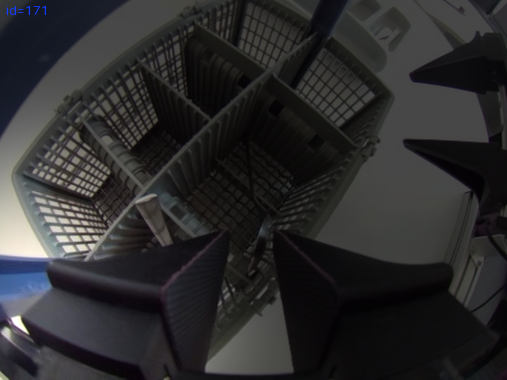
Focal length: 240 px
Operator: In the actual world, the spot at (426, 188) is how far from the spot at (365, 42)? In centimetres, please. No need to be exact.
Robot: 24 cm.
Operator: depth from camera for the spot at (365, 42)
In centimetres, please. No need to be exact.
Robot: 28 cm.
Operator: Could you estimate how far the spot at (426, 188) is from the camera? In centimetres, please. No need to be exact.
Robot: 28 cm.
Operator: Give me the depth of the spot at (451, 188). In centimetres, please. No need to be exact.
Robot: 30 cm.
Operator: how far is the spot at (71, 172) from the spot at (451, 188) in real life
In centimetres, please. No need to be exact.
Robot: 50 cm.
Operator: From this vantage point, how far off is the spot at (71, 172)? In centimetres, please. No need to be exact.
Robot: 16 cm.
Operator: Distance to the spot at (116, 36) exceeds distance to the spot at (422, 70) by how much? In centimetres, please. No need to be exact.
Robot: 9 cm.
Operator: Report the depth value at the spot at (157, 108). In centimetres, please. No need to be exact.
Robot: 19 cm.
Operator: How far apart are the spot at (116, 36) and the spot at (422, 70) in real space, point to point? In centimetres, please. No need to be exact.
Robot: 36 cm.
